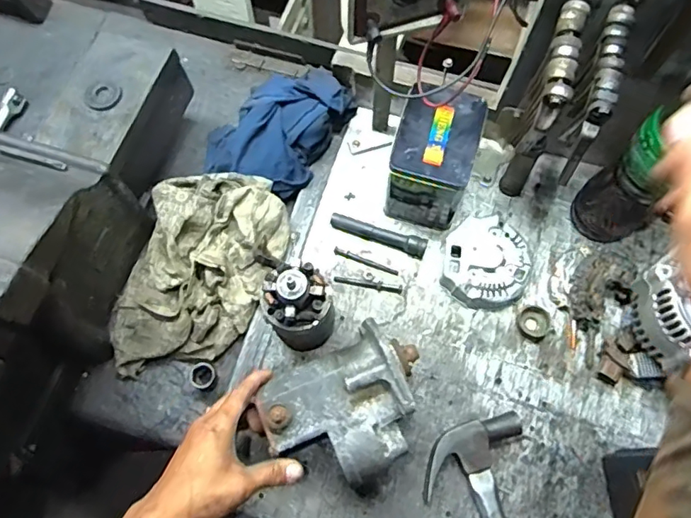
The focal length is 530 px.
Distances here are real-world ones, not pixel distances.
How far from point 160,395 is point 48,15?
0.66 m

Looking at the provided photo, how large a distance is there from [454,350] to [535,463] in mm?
154

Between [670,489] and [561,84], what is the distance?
33.2 cm

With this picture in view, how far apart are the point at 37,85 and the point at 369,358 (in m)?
0.68

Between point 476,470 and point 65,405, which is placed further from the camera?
point 65,405

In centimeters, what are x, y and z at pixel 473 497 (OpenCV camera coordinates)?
(14.1, 26.5, 59.0)

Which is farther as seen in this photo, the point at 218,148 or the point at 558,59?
the point at 218,148

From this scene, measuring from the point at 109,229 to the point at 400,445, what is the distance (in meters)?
0.40

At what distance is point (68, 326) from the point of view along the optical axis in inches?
22.29

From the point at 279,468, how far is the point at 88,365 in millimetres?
304

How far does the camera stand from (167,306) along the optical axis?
2.161ft

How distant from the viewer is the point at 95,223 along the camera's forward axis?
22.64 inches

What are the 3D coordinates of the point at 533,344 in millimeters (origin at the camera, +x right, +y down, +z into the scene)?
(231, 106, 656)

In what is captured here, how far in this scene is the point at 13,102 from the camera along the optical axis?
2.613 feet

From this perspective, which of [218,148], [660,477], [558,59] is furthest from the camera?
[218,148]

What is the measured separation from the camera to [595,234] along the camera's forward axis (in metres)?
0.69

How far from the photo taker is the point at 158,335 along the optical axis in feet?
2.14

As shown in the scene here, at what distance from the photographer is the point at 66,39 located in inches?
33.85

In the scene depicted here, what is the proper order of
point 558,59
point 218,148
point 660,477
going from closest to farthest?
point 660,477 < point 558,59 < point 218,148

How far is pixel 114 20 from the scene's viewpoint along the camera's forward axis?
2.854 feet

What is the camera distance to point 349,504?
1.952 feet

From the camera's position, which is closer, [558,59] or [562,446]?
[558,59]

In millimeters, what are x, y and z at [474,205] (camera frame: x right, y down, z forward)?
(175, -73, 724)
